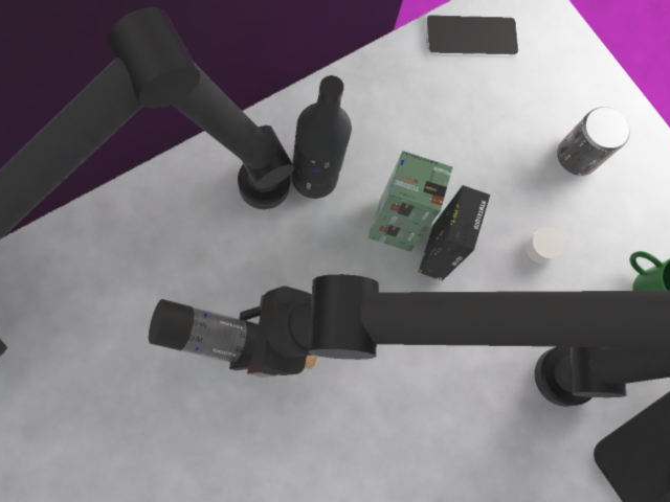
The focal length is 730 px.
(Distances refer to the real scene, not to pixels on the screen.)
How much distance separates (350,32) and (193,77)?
1246mm

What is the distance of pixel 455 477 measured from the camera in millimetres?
1081

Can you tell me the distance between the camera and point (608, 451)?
3.621 feet

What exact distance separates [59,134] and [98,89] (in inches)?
2.28

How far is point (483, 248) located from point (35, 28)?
2.643ft

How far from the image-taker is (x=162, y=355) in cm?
108.7

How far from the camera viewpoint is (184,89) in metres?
0.697

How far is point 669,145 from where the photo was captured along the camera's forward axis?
1263 mm

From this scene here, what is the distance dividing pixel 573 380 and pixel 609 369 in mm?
72

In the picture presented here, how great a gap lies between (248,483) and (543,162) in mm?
697

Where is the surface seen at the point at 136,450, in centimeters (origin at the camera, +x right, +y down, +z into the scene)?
(-28.6, 28.7, 104.7)

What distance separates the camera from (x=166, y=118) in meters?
1.697

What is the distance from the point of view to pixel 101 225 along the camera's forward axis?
113.1 centimetres

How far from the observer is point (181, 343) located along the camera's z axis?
0.936m

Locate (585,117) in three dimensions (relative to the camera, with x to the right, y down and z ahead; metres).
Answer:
(0.383, -0.204, 1.140)

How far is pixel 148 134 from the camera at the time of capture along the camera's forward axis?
5.613 feet

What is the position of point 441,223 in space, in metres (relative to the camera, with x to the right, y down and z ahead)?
(0.156, -0.041, 1.091)

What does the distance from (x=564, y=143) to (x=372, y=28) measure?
2.822 ft
